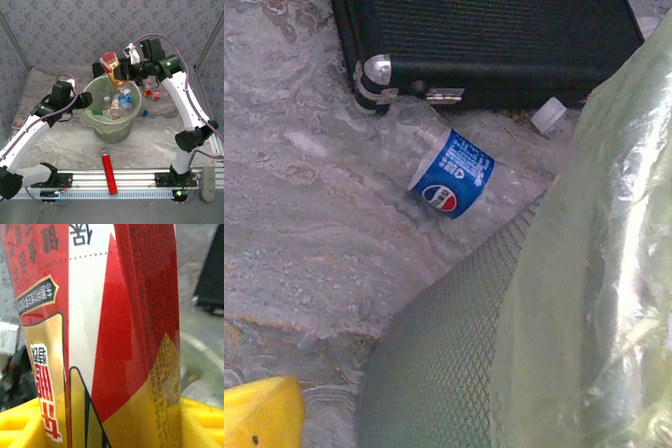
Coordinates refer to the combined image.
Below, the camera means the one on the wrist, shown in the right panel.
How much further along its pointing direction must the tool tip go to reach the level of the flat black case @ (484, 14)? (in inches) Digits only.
13.9

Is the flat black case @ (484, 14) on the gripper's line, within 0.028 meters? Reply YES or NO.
NO

